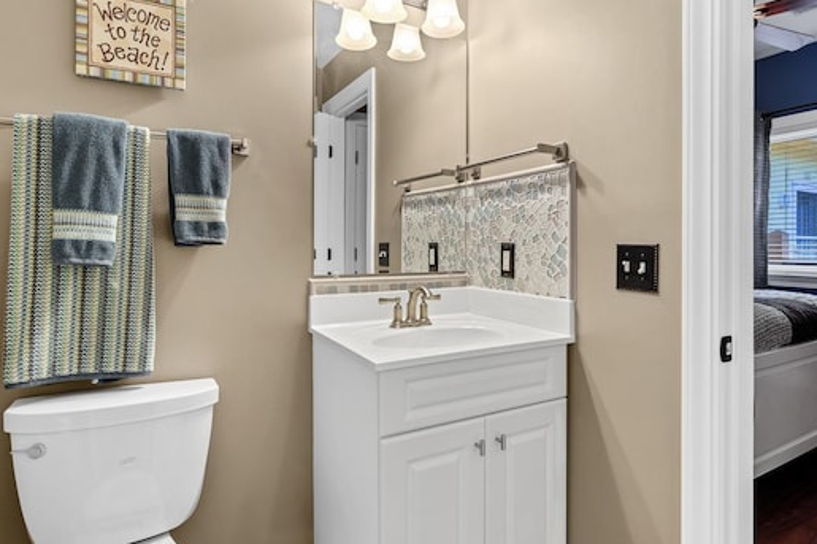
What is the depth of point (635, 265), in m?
1.37
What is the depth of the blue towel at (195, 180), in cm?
154.9
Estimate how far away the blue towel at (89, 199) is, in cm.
138.6
